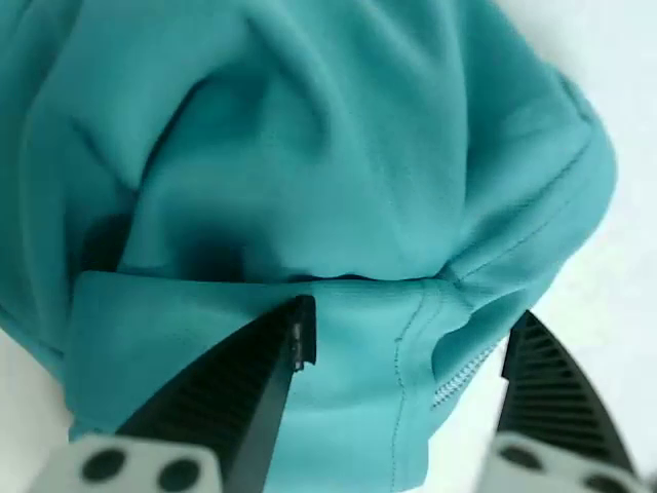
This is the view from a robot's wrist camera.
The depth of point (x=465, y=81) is 12.7 centimetres.
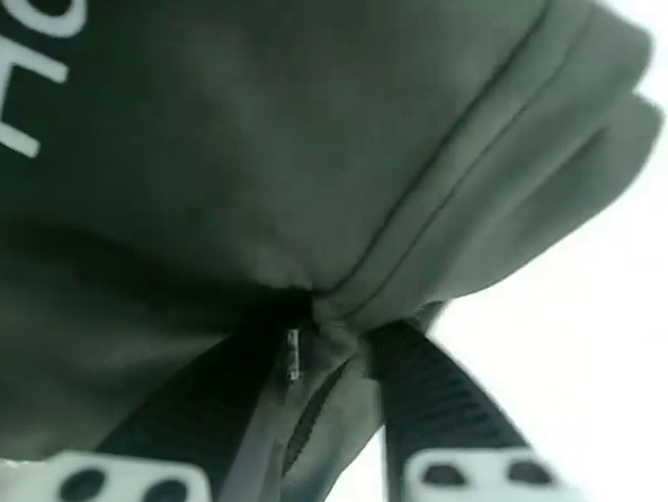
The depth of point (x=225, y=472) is 8.0 centimetres.
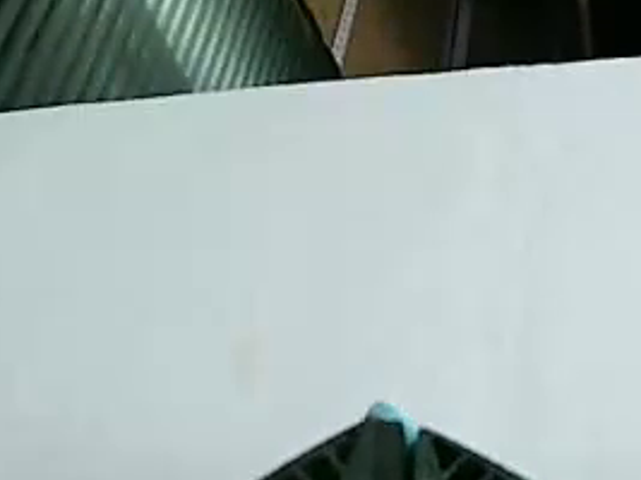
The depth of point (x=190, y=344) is 48.4 centimetres.
